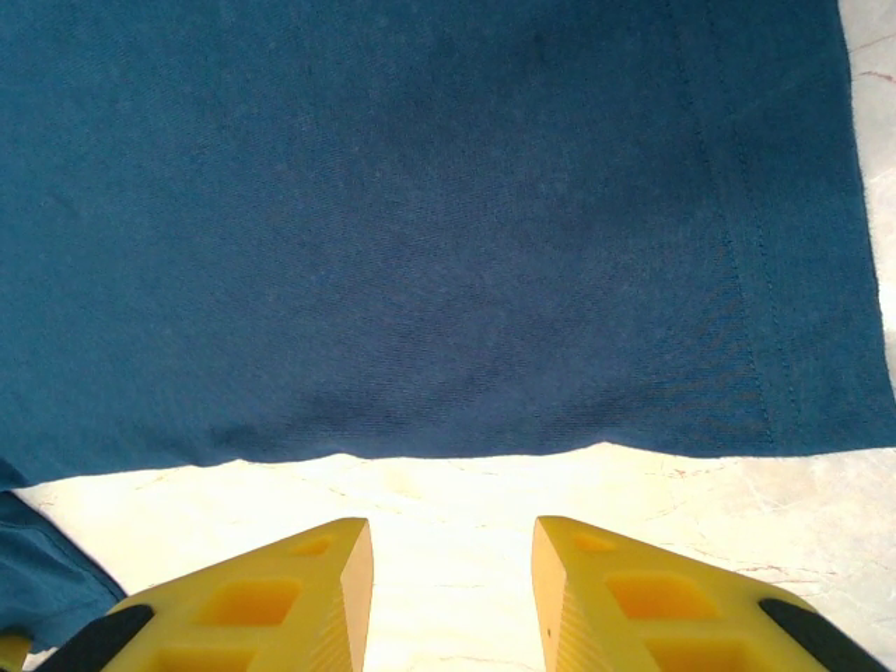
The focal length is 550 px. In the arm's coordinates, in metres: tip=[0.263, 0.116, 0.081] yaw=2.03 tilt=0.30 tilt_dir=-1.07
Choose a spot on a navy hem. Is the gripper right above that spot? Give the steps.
Navy hem: at (462, 422)
Spot straight below the gripper: (525, 348)
Error right in the image ≈ -0.019 m
Error up in the image ≈ -0.030 m
Image right, in the arm's axes = (cos(yaw), sin(yaw)) = (cos(2.03), sin(2.03)) = (-0.443, 0.896)
Image up, in the arm's axes = (-sin(yaw), cos(yaw)) = (-0.896, -0.443)
Move = error right · image right + error up · image up = -0.019 · (-0.443, 0.896) + (-0.030) · (-0.896, -0.443) = (0.035, -0.004) m
New position = tip + move = (0.263, 0.116) + (0.035, -0.004) = (0.298, 0.112) m
Distance to move = √(0.035² + (-0.004)²) = 0.035 m
Lined up (within 0.02 m)? 0.035 ≥ 0.02, so no
